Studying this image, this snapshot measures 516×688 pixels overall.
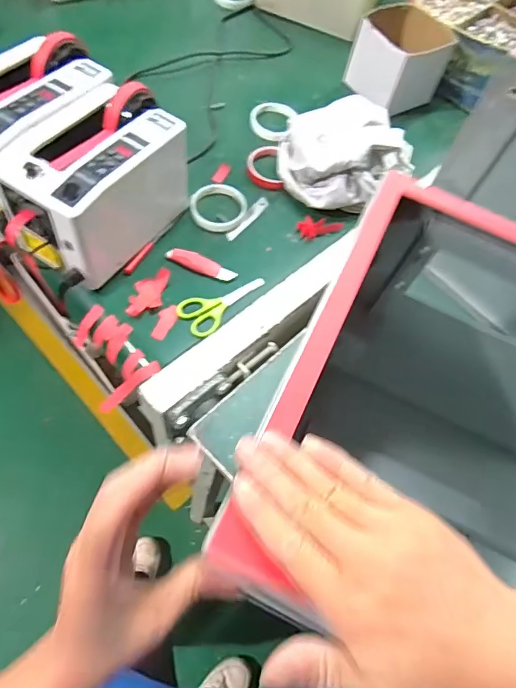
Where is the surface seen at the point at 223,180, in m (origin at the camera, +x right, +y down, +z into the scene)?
(-0.056, -0.269, 0.767)

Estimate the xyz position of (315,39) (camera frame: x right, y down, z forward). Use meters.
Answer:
(0.123, -0.650, 0.997)

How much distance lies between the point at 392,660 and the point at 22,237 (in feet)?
2.105

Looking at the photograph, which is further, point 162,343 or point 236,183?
point 236,183

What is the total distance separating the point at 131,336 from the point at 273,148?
39.6 cm

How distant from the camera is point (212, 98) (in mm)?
858

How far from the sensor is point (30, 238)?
0.631m

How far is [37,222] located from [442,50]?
0.751 m

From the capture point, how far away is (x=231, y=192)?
0.732 metres

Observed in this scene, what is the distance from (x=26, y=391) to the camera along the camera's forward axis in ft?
4.434

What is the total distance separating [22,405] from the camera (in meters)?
1.330

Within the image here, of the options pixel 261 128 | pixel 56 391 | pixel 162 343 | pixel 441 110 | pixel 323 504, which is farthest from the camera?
pixel 56 391

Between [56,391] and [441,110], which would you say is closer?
[441,110]

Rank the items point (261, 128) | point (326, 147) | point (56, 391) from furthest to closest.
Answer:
point (56, 391) > point (261, 128) > point (326, 147)

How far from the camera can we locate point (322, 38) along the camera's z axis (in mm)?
1003

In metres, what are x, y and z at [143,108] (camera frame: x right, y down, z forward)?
(-0.154, -0.317, 0.629)

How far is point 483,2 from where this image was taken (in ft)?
2.987

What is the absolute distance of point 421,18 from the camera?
2.834 ft

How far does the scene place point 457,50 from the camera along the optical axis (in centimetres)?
87.0

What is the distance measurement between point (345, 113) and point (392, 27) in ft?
1.036

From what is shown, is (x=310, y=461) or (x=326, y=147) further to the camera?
(x=326, y=147)

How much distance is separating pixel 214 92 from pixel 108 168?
42.3 cm

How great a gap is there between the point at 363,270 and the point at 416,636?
0.691 ft
